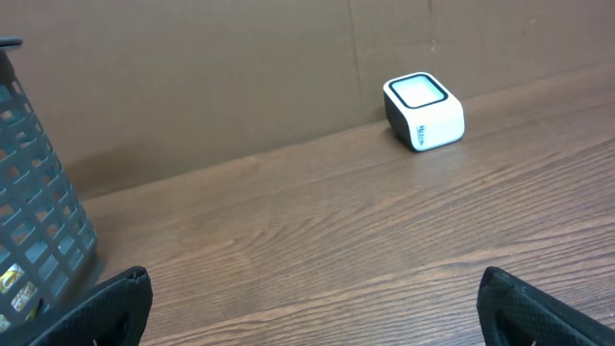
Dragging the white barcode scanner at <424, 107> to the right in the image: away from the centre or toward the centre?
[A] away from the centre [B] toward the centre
[A] away from the centre
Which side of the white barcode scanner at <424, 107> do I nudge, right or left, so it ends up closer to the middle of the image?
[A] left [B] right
[B] right
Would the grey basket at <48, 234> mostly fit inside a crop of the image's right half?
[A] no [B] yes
[A] no
